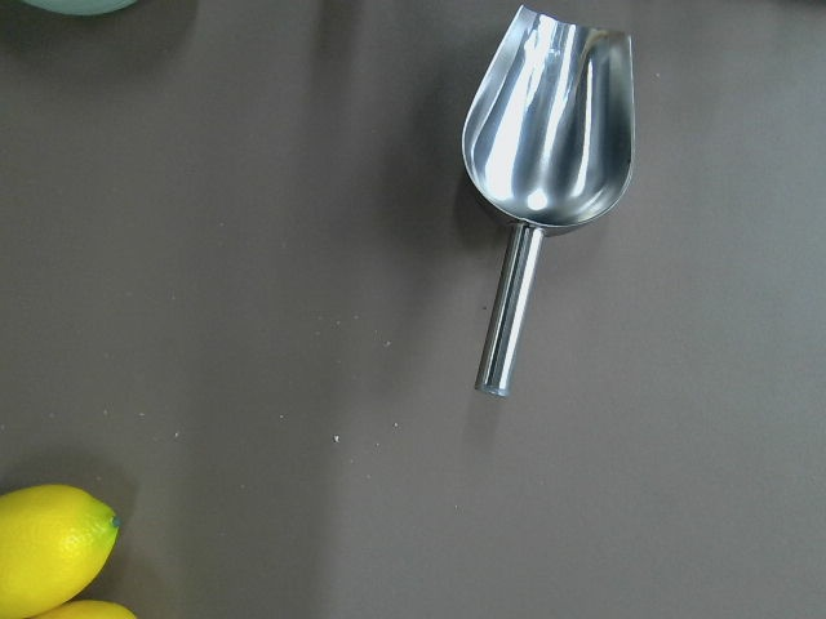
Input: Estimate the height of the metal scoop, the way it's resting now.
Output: 5.6 centimeters
